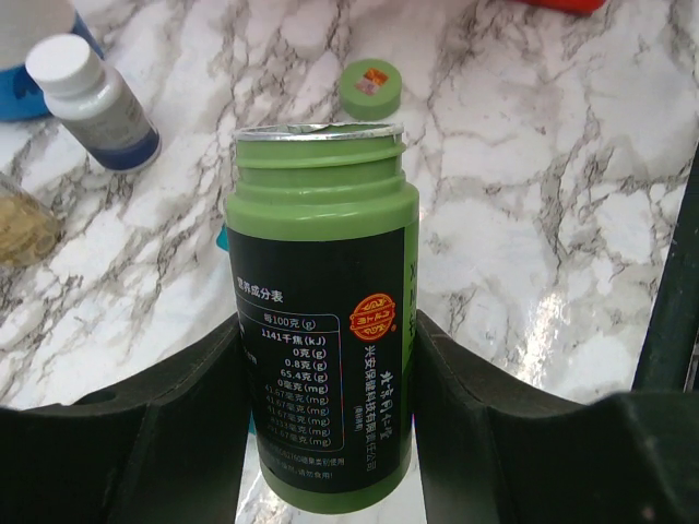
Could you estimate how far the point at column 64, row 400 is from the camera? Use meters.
0.262
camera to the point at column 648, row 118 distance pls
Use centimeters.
32.9
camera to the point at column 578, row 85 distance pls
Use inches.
13.6
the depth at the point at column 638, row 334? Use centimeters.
26.4
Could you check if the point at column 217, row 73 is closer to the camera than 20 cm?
No.
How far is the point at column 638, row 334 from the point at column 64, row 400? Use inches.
14.1
